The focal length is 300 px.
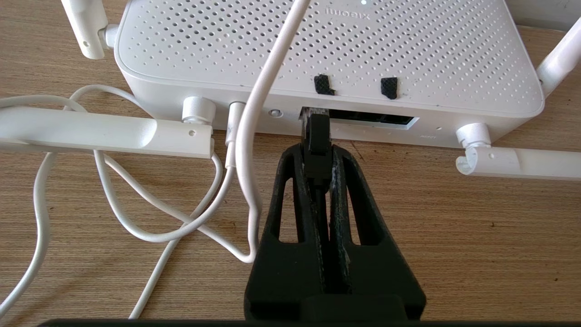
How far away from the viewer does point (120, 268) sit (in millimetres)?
127

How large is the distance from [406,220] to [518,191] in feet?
0.247

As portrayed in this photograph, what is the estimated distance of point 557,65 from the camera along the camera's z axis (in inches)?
6.45

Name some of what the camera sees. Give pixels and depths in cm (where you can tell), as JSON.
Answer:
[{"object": "ethernet cable", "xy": [316, 136]}, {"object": "router", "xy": [317, 50], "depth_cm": 14.3}]

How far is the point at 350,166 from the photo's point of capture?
114 millimetres

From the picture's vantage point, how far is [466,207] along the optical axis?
16.1cm

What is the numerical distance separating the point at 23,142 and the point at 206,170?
0.245 ft

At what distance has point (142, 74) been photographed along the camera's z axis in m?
0.127

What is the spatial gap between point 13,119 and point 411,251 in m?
0.188

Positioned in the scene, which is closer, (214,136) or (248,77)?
(248,77)

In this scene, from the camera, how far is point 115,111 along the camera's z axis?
15.9 cm

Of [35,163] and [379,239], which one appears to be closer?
[379,239]

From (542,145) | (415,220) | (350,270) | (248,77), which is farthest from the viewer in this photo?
(542,145)

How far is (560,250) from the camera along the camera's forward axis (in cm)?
15.8

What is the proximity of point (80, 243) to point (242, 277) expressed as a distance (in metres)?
0.073

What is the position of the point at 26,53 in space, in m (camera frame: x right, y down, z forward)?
(-0.151, -0.065, 0.167)

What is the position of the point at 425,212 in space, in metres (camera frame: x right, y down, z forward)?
(0.072, 0.024, 0.157)

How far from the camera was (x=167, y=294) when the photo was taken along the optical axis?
12.5 centimetres
